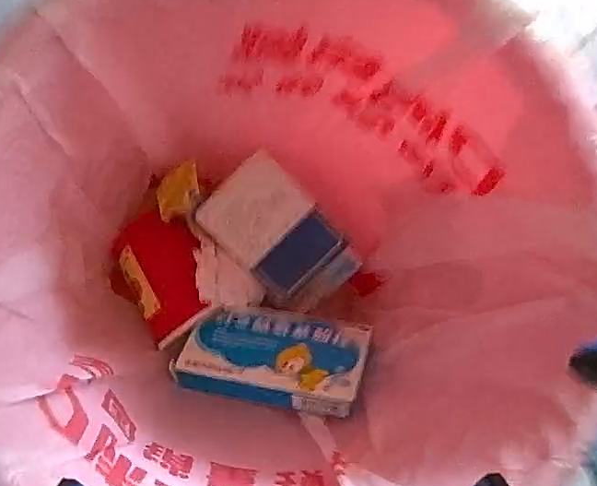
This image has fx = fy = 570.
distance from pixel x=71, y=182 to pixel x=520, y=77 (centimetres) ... 19.6
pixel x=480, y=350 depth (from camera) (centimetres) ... 25.7
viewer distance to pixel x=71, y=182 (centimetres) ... 24.4
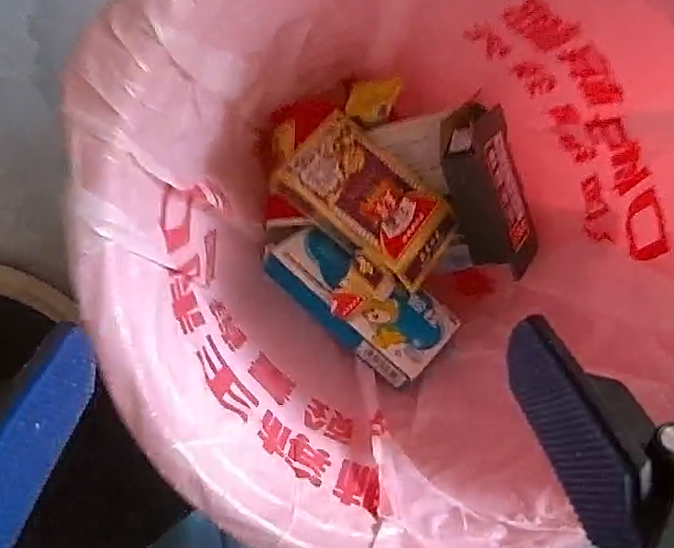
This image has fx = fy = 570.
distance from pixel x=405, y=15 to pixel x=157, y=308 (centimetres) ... 18.1
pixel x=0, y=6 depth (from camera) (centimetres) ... 37.1
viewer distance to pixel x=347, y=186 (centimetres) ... 31.9
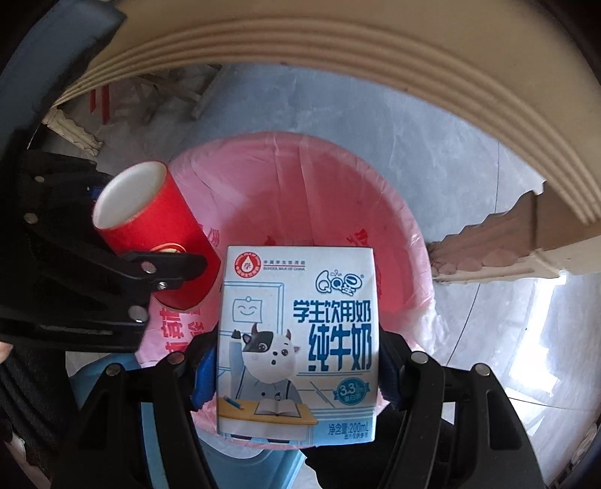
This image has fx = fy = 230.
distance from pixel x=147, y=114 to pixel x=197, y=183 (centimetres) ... 70.0
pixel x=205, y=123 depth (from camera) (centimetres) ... 50.8
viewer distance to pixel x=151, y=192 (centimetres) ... 9.4
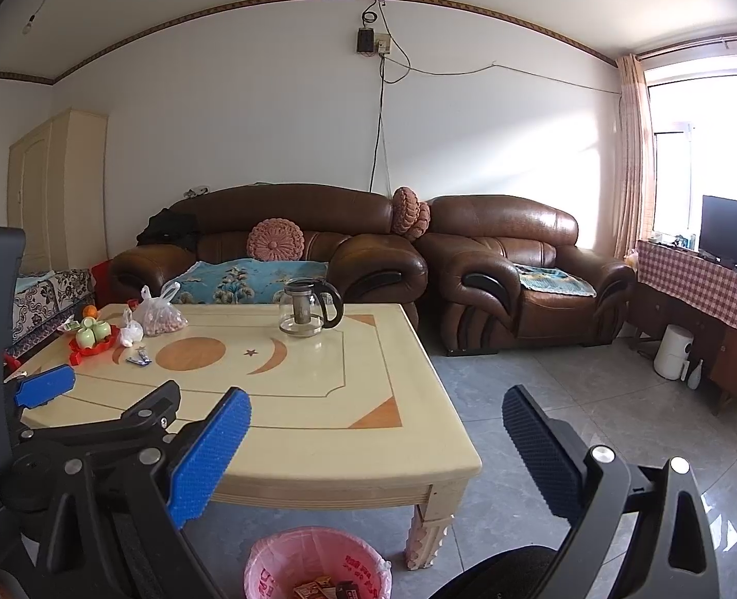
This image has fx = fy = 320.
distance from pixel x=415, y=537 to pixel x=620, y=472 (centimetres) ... 66.3
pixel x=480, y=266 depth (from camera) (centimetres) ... 154.5
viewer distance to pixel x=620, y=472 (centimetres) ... 6.6
